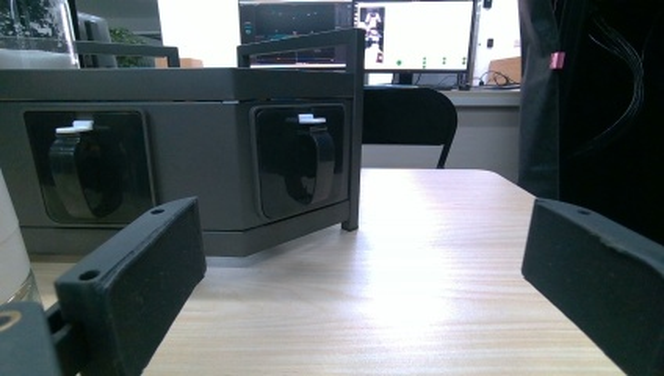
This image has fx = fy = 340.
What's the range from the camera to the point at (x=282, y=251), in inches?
~8 in.
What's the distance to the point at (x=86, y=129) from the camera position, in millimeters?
~158 mm.
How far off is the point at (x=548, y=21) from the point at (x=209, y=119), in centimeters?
~141 cm.
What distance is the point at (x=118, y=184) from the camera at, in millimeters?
~172 mm.
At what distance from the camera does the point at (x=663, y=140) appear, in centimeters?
~107 cm.
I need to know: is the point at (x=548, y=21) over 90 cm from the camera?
Yes.
